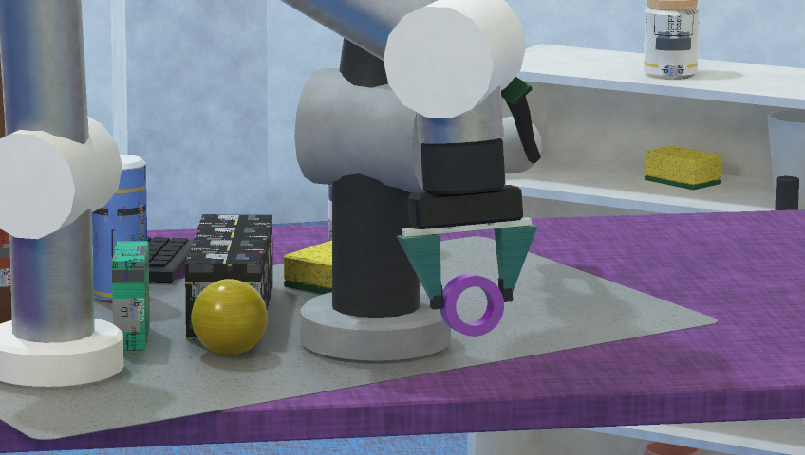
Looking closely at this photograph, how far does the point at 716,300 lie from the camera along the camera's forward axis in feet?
8.650

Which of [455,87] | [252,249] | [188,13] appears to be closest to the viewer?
[455,87]

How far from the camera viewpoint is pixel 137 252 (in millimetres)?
2465

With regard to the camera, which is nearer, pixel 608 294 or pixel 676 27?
pixel 608 294

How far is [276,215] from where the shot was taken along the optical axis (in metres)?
6.145

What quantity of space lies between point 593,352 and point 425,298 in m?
0.161

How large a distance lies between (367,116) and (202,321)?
0.756 ft

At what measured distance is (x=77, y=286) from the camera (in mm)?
2347

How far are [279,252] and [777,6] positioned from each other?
12.231 feet

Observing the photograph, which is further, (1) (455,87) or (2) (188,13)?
(2) (188,13)

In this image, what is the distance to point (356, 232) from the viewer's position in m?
2.420

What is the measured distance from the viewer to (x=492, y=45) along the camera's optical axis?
85.94 inches

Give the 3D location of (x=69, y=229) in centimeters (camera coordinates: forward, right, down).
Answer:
(233.2, -27.9, 0.2)

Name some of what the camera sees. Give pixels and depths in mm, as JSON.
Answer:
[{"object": "box", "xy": [131, 293], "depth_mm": 2443}]

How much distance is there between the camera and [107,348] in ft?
7.716

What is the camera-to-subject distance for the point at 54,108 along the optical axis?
90.74 inches

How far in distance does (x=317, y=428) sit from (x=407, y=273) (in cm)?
20.1

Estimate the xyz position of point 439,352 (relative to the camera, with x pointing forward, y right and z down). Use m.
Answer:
(2.447, 0.032, 0.110)
